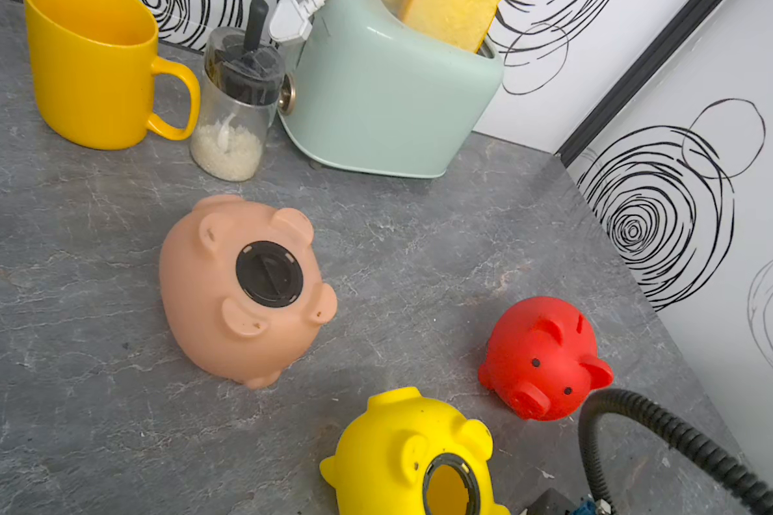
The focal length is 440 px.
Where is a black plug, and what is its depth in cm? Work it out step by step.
Pixel: (270, 273)
Edges: (249, 296), (290, 252)
Apparent size = √((290 - 249)² + (296 - 252)²) = 60 px
Physical size ≈ 4.0 cm
Distance = focal length · physical size / apparent size = 440 · 4.0 / 60 = 29.3 cm
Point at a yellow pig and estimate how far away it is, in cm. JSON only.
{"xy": [417, 490], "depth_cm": 25.2}
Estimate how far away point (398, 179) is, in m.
0.571
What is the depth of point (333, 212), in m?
0.477
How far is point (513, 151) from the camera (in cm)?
79.1
